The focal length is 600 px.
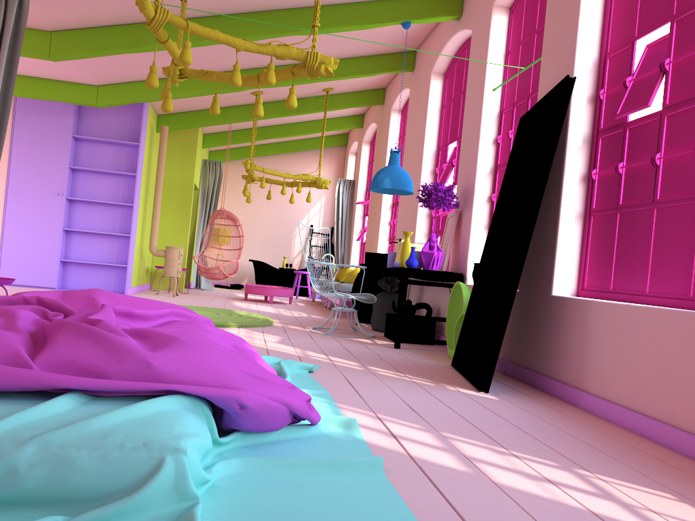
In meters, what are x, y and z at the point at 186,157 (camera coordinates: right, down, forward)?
(-3.05, -2.10, 11.45)

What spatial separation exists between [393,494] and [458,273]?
4240 millimetres

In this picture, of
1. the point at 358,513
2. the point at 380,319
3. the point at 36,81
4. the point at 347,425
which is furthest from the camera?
the point at 36,81

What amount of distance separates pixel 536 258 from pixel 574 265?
332 millimetres

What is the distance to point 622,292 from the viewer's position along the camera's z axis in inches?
155

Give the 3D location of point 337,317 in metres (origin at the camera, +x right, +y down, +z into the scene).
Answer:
(-0.15, 0.75, 9.12)

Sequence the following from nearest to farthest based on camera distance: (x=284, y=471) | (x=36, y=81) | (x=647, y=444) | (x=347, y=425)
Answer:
(x=284, y=471) < (x=347, y=425) < (x=647, y=444) < (x=36, y=81)

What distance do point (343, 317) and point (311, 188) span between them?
666 centimetres

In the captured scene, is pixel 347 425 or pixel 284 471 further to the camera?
pixel 347 425

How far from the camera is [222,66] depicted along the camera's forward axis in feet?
27.6

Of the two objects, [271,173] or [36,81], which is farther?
[271,173]

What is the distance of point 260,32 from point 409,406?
16.0ft

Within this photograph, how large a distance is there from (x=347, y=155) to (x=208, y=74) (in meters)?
9.38

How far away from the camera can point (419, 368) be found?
16.1 ft

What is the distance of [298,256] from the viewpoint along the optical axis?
1509 cm

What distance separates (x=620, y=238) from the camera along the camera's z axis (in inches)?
158

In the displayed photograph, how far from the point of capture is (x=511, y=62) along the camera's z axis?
609 centimetres

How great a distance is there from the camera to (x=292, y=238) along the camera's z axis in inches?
593

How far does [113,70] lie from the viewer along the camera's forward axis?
25.8 ft

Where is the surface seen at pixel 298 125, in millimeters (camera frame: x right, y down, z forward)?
(-1036, -3038, 12847)

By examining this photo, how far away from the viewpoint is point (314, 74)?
487 cm

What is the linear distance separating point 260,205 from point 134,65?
724 cm

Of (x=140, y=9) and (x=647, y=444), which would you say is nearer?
(x=647, y=444)
